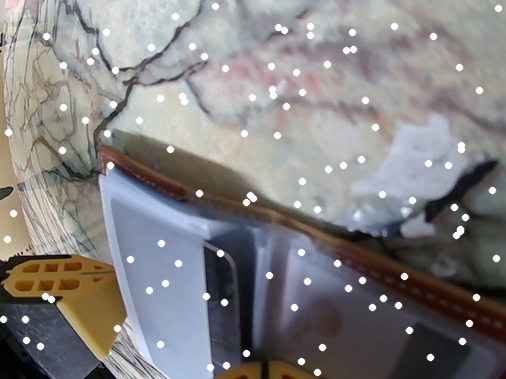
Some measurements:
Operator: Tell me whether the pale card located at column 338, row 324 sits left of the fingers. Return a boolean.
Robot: False
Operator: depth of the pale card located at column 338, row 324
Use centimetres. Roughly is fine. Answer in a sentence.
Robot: The distance between the lens and the pale card located at column 338, row 324 is 7 cm.
